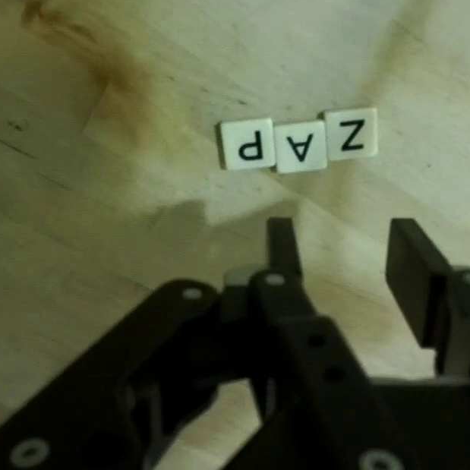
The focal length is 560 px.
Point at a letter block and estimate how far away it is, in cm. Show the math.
Location: (245, 134)
Edges: (222, 146), (274, 142)
Apparent size = sqrt((274 - 222)**2 + (146 - 142)**2) = 52 px
Physical size ~ 1.9 cm
Depth = focal length * physical size / apparent size = 560 * 1.9 / 52 = 20.5 cm
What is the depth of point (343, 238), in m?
0.225
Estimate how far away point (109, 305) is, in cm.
23.7
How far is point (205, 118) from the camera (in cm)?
20.2
